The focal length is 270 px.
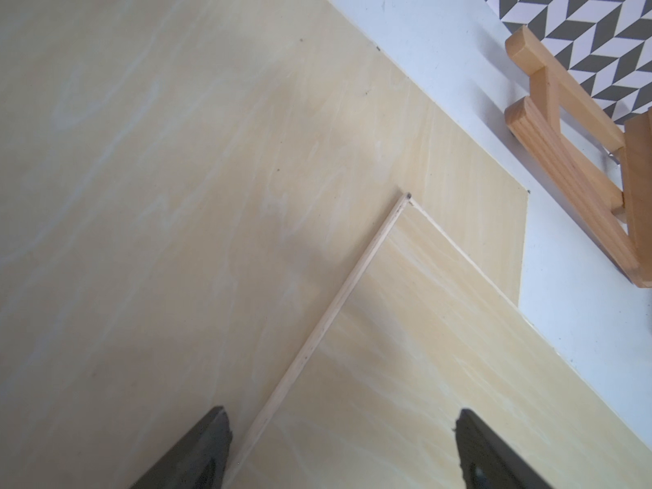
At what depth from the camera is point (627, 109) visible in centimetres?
34.4

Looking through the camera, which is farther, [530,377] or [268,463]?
[530,377]

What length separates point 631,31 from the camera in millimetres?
298

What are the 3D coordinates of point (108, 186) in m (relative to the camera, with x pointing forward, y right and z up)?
(0.097, -0.078, 0.019)

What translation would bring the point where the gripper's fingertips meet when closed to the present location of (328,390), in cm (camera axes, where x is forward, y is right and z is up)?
(2.1, 0.2, -0.4)

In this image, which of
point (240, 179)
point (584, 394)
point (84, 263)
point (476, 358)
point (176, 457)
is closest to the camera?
point (176, 457)

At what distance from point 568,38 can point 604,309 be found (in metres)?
0.279

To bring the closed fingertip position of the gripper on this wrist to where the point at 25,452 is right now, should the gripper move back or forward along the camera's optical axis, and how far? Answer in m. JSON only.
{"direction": "back", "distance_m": 0.020}

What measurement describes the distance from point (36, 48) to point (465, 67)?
0.937 ft

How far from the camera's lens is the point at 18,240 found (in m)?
0.083

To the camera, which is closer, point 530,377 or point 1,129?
point 1,129

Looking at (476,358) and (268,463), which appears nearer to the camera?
(268,463)

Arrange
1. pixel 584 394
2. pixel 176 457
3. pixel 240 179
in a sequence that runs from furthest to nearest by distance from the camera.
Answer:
pixel 584 394 → pixel 240 179 → pixel 176 457

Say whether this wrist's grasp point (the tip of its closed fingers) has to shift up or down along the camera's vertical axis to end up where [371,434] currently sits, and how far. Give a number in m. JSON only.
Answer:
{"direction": "down", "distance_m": 0.025}

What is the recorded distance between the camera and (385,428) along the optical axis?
12.2 cm

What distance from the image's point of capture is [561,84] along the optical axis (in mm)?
275

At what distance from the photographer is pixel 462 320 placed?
0.517ft

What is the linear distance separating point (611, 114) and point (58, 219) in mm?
536

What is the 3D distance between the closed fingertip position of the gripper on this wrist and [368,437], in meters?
0.040

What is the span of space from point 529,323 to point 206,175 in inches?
8.58

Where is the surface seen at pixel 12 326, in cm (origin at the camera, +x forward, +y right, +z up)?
(7.8, -9.2, -2.2)

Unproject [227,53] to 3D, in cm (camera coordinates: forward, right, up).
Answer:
(13.3, -4.7, 8.5)

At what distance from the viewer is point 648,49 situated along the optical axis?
0.998ft

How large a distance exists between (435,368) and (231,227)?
121 mm

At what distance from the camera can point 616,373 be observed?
242mm

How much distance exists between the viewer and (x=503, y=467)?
0.062m
